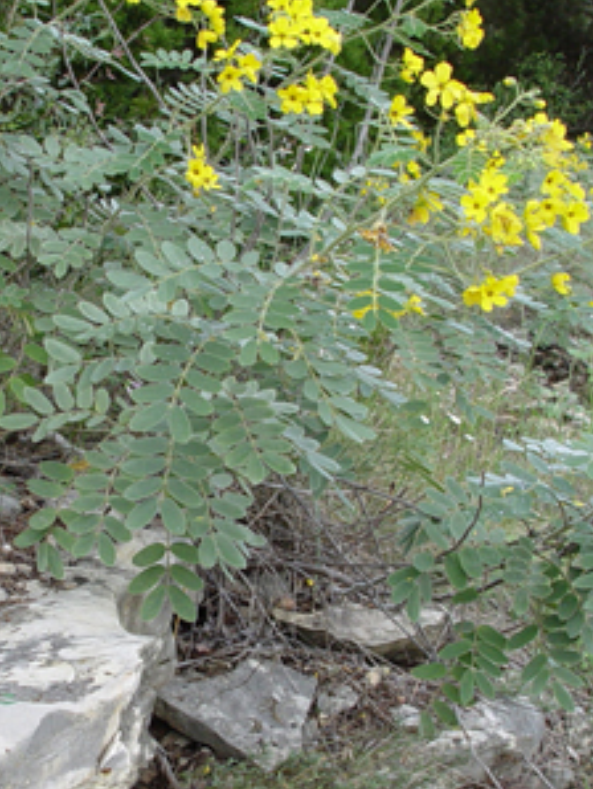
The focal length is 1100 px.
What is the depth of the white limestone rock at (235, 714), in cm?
215.6
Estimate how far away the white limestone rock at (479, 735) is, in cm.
233.2
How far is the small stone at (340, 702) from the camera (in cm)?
237.1
